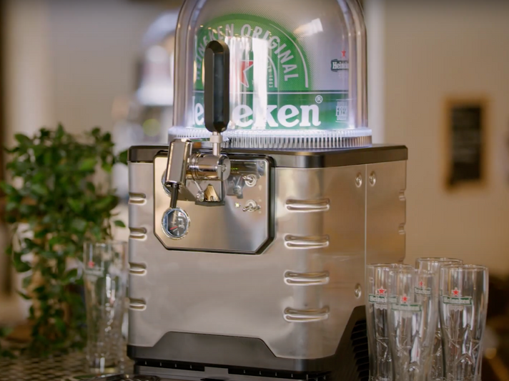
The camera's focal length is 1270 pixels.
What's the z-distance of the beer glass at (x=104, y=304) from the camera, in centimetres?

About 198.4 cm.

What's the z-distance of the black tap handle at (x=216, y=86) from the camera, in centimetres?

About 170.2 cm.

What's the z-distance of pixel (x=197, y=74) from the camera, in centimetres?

About 191.4 cm.

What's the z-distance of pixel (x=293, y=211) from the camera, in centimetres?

About 172.4 cm.

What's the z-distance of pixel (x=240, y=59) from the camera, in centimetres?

About 184.1 cm.

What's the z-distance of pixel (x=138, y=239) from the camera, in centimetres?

About 183.5 cm.

